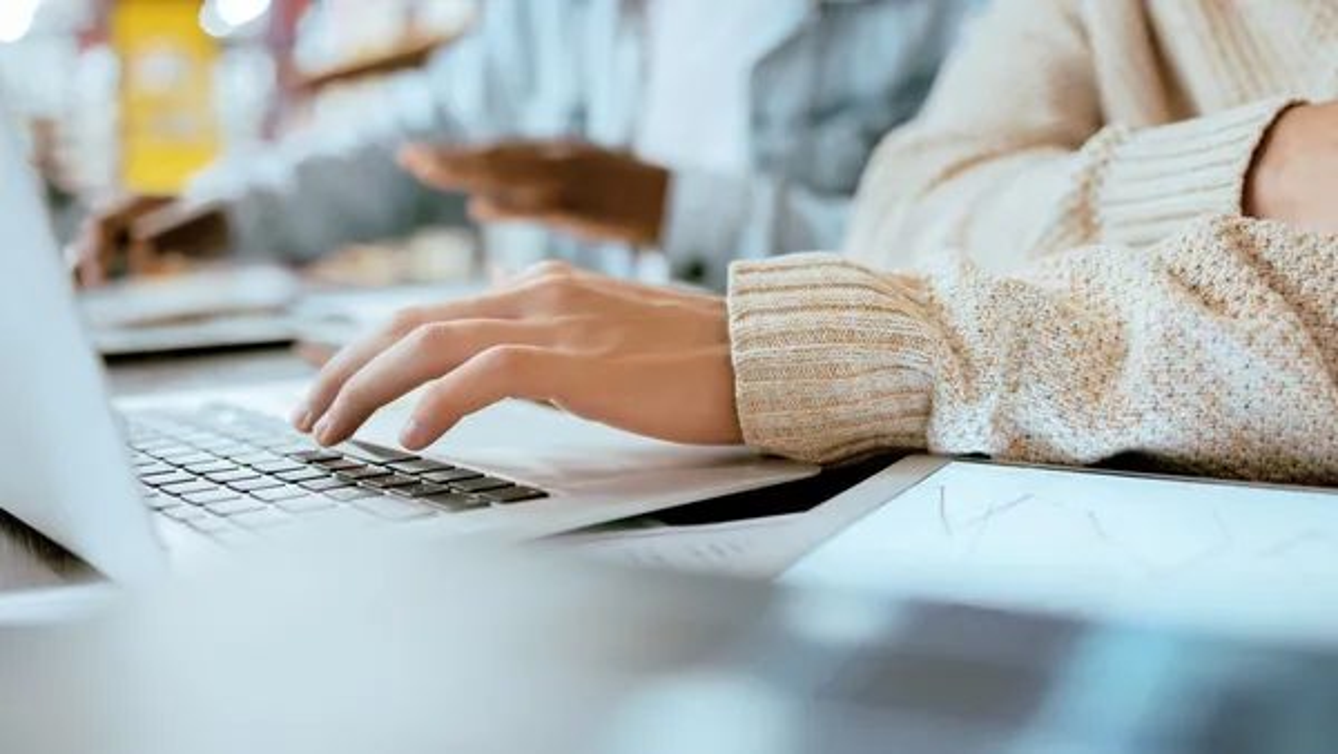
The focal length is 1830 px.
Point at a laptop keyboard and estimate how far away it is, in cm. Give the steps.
Position in the image: (291, 478)
Edge pixels: (134, 460), (545, 496)
Apparent span = √((545 − 134)² + (496 − 460)²) = 413 px
Actual span ≈ 16.6 cm
Depth = focal length × actual span ÷ apparent span = 1830 × 16.6 ÷ 413 = 73.6 cm
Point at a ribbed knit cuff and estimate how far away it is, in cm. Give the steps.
Position in the image: (830, 358)
Edge pixels: (730, 277), (924, 433)
Apparent span = √((924 − 730)² + (433 − 277)²) = 249 px
Actual span ≈ 10.5 cm
Depth = focal length × actual span ÷ apparent span = 1830 × 10.5 ÷ 249 = 77.2 cm
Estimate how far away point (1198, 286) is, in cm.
76.1
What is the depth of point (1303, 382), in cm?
72.6
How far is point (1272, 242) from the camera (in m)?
0.756
